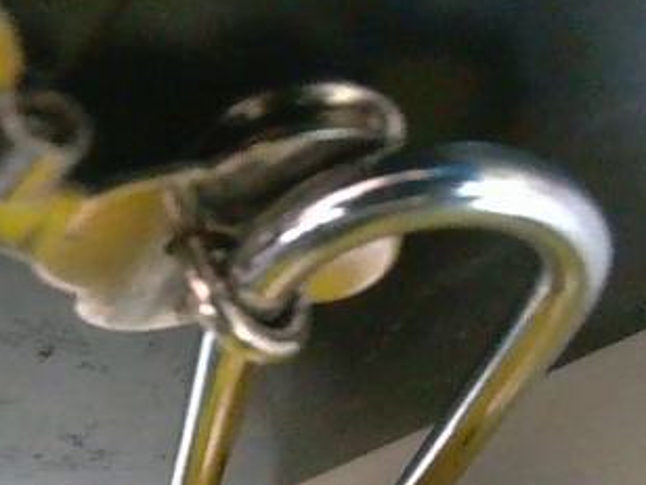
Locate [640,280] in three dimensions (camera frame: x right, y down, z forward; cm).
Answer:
(3.0, 0.4, 7.6)

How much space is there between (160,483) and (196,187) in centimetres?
7.2

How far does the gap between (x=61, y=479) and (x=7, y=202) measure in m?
0.063

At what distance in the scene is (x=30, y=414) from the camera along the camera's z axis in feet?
0.251

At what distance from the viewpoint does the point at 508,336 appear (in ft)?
0.204

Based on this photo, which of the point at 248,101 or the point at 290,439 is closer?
the point at 248,101

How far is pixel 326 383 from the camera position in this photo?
83mm

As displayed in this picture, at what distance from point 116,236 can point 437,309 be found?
0.111 ft

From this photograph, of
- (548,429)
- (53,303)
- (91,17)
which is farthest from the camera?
(548,429)

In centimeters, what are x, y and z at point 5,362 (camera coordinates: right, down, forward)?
(-2.5, 1.0, 6.6)

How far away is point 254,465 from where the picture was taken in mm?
105

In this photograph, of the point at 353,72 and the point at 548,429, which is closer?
the point at 353,72

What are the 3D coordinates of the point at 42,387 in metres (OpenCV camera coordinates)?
(-0.024, 0.013, 0.072)

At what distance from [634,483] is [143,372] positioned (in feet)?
0.171

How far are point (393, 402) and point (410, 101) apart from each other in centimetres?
5.3

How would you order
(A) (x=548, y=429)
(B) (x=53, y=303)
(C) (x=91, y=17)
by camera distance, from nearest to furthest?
(C) (x=91, y=17) → (B) (x=53, y=303) → (A) (x=548, y=429)

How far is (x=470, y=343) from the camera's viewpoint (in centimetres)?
8.2

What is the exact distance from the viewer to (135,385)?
75 millimetres

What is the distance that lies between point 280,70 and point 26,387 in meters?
0.042

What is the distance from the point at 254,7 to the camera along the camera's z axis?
4.0 centimetres

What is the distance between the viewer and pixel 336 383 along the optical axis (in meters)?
0.083

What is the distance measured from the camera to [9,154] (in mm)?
40
